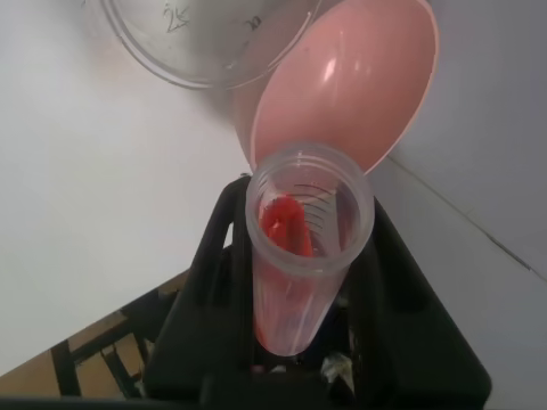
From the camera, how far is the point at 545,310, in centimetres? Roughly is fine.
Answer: 36 cm
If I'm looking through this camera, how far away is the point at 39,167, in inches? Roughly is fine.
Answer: 9 in
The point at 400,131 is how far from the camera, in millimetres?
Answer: 294 mm
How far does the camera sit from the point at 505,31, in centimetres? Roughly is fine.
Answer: 27 cm
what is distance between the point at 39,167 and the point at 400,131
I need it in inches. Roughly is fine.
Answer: 10 in
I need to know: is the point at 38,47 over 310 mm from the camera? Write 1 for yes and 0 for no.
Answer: 0
